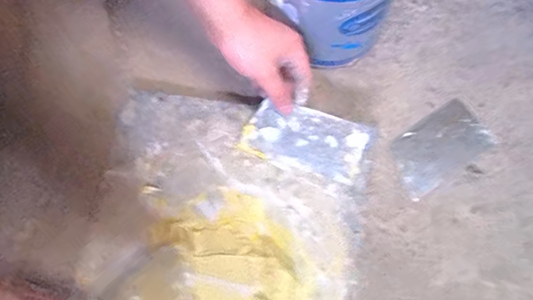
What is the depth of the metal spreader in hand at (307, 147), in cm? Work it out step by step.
Edges: (249, 120), (362, 157)
Actual span ≈ 14.2 cm
Span in pixels = √((362 − 249)² + (157 − 120)²) = 119 px
Focal length ≈ 410 px
Depth = focal length × actual span / span in pixels = 410 × 14.2 / 119 = 48.9 cm
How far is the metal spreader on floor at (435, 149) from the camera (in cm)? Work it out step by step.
Edges: (401, 184), (482, 124)
Actual span ≈ 12.6 cm
Span in pixels = √((482 − 401)² + (184 − 124)²) = 101 px
Depth = focal length × actual span / span in pixels = 410 × 12.6 / 101 = 51.1 cm
